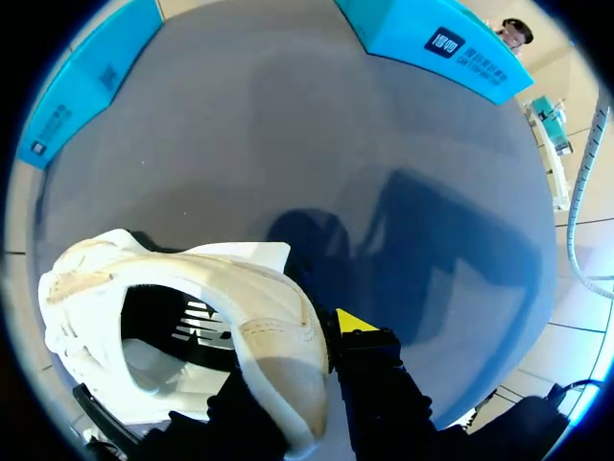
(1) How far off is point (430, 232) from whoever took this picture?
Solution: roughly 190 mm
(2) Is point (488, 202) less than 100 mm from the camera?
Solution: no
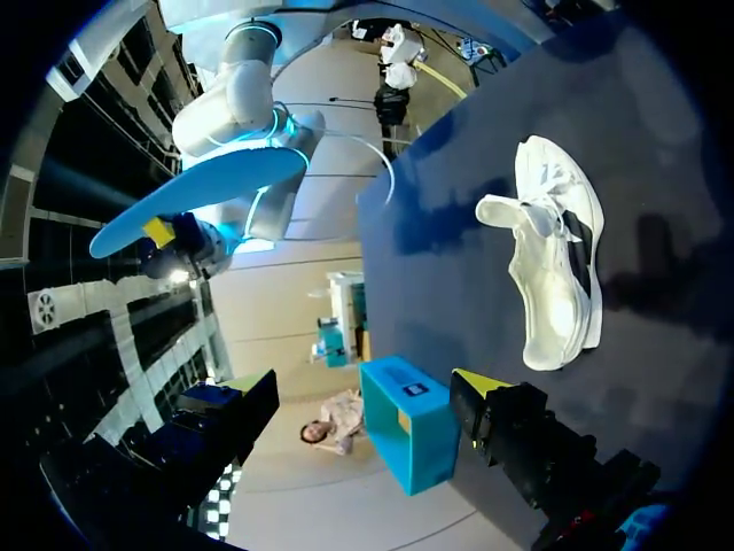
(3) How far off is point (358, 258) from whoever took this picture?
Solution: roughly 2433 mm
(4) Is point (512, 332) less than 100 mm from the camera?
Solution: no
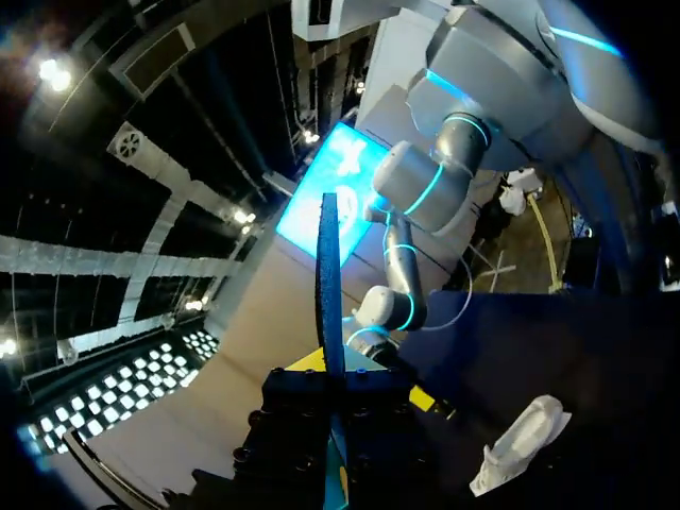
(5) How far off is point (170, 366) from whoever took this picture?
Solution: roughly 4376 mm
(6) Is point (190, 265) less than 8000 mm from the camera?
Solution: yes
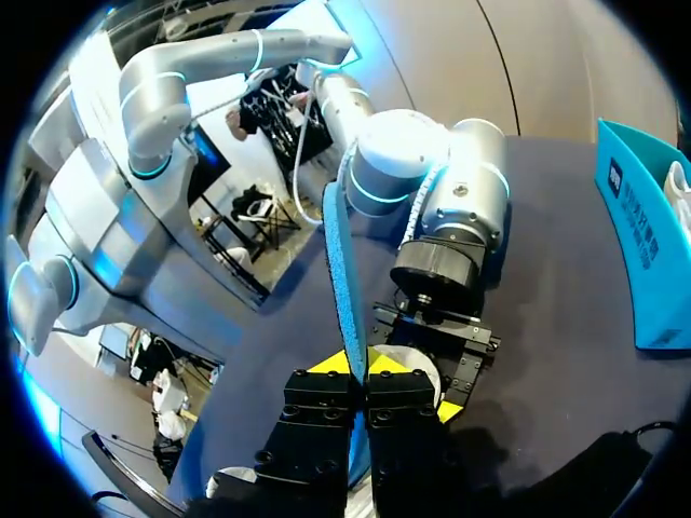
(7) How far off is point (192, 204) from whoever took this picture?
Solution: roughly 1926 mm
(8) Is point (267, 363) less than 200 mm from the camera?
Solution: no
